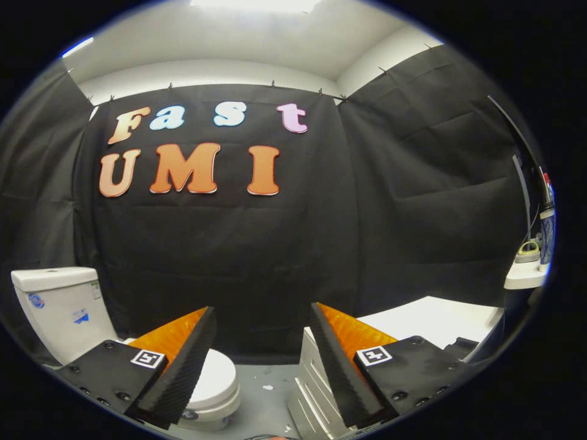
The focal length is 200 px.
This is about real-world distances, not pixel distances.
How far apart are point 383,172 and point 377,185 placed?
0.342 ft

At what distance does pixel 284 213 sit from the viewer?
3.824 ft

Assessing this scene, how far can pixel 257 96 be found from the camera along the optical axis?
1.24 m

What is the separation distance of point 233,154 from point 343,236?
88.2cm

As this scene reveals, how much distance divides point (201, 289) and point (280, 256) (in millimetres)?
513

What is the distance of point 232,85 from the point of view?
121.6cm

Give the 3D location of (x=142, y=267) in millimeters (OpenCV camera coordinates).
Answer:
(-889, 326, 916)

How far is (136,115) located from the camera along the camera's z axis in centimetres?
98.1

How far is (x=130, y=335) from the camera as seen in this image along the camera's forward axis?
0.84 meters

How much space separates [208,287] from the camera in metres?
1.00

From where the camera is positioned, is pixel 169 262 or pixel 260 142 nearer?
pixel 169 262

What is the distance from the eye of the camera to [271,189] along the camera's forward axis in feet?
3.82

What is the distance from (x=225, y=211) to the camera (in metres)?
1.08

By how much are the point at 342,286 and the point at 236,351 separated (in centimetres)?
84.5

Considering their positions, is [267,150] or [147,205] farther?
[267,150]

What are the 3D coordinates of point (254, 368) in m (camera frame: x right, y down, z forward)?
(-0.197, 1.059, 0.900)

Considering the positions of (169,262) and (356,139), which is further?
(356,139)
